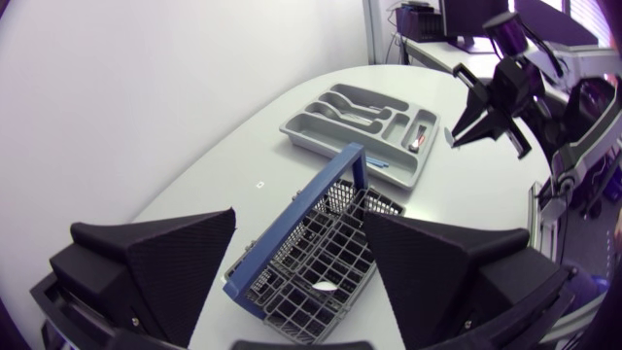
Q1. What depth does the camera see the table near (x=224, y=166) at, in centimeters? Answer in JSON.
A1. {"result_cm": 59.0}

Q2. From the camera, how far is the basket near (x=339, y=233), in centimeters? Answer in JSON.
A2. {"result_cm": 26.2}

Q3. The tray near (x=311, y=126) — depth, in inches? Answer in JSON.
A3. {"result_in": 23.8}

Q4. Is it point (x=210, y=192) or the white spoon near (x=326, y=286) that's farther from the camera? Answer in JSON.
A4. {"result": "point (x=210, y=192)"}

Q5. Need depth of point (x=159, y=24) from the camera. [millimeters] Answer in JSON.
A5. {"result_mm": 405}

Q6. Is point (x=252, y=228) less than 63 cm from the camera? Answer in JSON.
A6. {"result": true}

